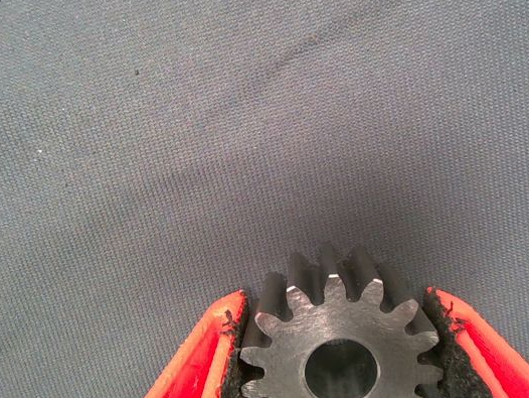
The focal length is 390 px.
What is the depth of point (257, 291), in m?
0.10
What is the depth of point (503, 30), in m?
0.09
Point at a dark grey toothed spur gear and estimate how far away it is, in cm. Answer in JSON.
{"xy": [336, 338], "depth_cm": 7.4}
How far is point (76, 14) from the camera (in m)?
0.09
